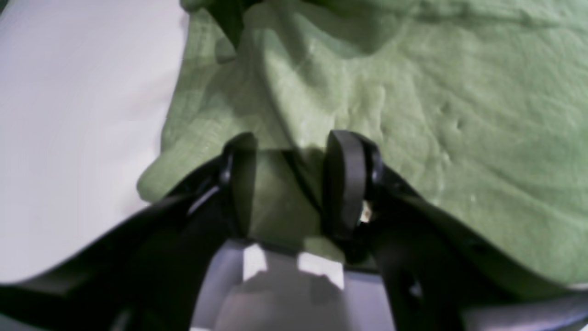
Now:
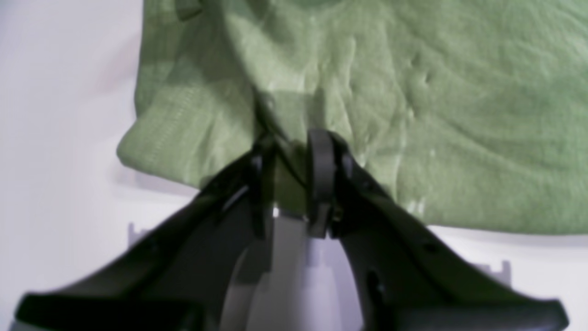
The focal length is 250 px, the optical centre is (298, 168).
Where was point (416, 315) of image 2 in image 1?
on the gripper
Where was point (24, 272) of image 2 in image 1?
out of view
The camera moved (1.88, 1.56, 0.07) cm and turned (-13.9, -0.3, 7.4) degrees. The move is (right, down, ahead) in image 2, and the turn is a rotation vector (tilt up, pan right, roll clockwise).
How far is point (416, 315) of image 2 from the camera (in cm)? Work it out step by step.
Match in image 1: it moves with the camera, so can't triangulate
Depth by eye ≈ 4.0 cm
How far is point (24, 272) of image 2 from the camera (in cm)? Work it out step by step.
Match in image 1: out of view, so can't triangulate
Depth by eye ≈ 13.7 cm
